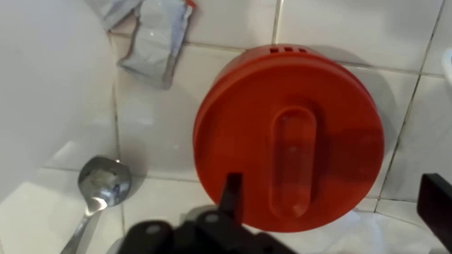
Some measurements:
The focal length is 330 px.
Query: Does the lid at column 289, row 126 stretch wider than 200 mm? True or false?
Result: false
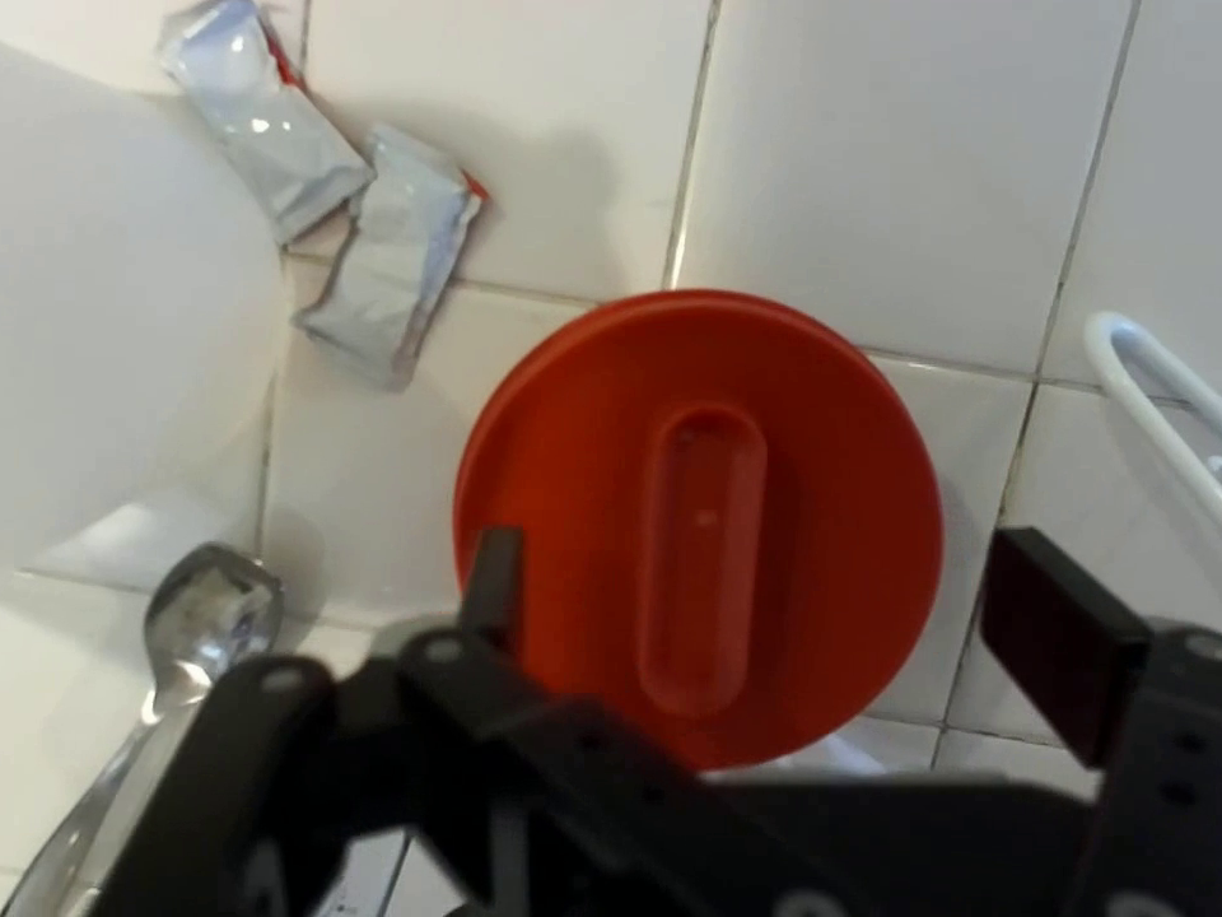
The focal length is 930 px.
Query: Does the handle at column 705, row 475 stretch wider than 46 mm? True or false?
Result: false
